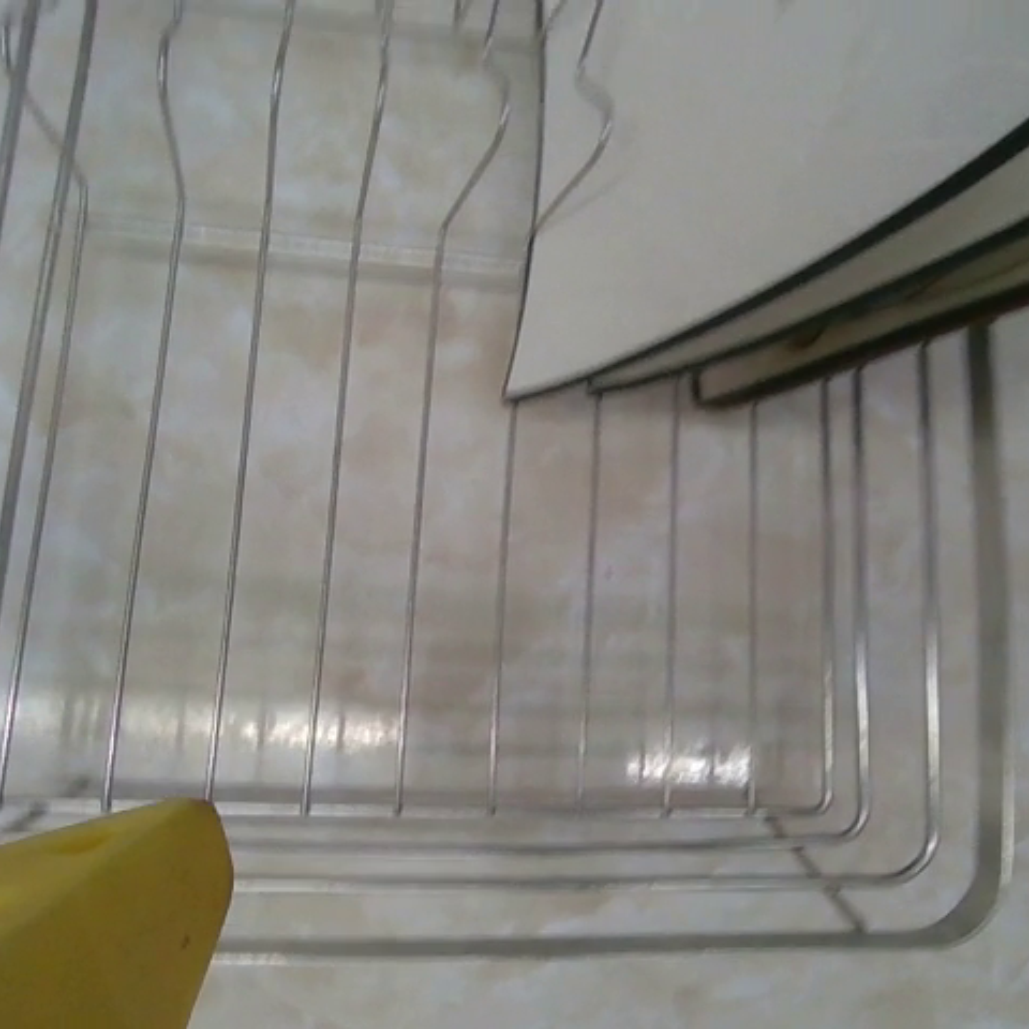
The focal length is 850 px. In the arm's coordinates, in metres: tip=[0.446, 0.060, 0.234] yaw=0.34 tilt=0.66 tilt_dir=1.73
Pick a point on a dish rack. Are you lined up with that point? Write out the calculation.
Dish rack: at (573, 674)
Going straight down, the gripper lands at: (554, 736)
Error right in the picture ≈ 0.007 m
Error up in the picture ≈ 0.022 m
Picture right, in the arm's axes = (cos(yaw), sin(yaw)) = (cos(0.34), sin(0.34)) = (0.943, 0.333)
Picture up, in the arm's axes = (-sin(yaw), cos(yaw)) = (-0.333, 0.943)
Move = error right * picture right + error up * picture up = 0.007 * (0.943, 0.333) + 0.022 * (-0.333, 0.943) = (-0.001, 0.023) m
Goal = tip + move = (0.446, 0.060) + (-0.001, 0.023) = (0.445, 0.083) m
Length of the move = sqrt((-0.001)^2 + 0.023^2) = 0.023 m
Lined up (within 0.02 m)? 0.023 >= 0.02, so no
